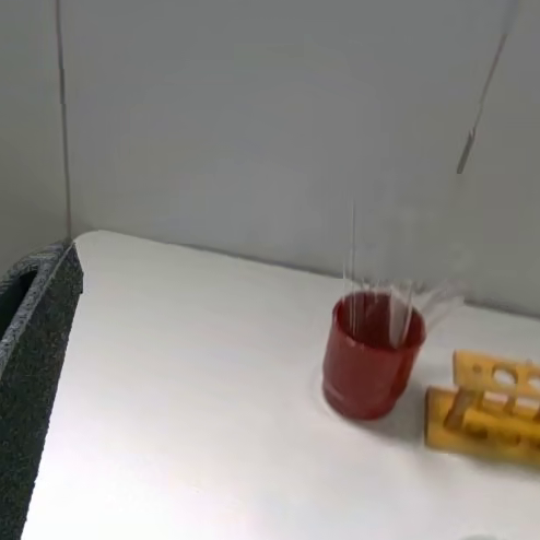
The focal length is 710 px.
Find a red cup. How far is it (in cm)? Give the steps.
Location: (368, 367)
Endpoints: (361, 420), (384, 293)
Span in pixels = √((384 - 361)² + (420 - 293)²) = 129 px
Real span ≈ 11.3 cm
Depth = focal length × real span / span in pixels = 710 × 11.3 / 129 = 62.2 cm
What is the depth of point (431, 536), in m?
0.536
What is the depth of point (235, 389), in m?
0.627
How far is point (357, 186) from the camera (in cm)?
72.6
